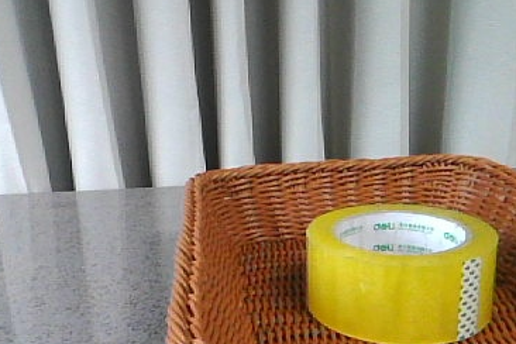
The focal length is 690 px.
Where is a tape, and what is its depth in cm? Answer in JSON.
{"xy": [401, 274], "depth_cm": 37.4}
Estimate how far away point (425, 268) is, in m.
0.370
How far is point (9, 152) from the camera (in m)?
0.764
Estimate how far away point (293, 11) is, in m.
0.735
